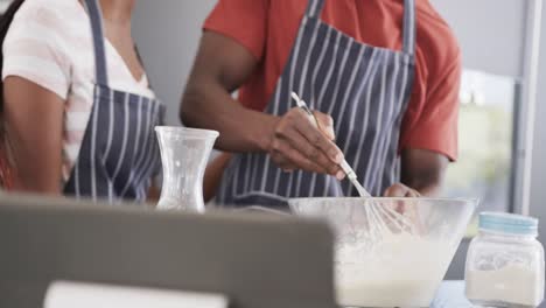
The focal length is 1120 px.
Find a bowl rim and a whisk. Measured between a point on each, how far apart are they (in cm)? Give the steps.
Bowl rim: pixel (438, 200), depth ≈ 157.6 cm
Whisk: pixel (373, 208), depth ≈ 156.3 cm
Difference in the image plane ≈ 9.2 cm
Depth difference = 157.6 - 156.3 = 1.3 cm
Distance = sqrt(difference in the image plane^2 + depth difference^2) = sqrt(9.2^2 + 1.3^2) = 9.3 cm
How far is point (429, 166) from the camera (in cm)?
225.6
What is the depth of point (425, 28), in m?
2.242
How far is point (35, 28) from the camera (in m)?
2.045
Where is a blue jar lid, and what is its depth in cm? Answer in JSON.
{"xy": [509, 223], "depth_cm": 162.7}
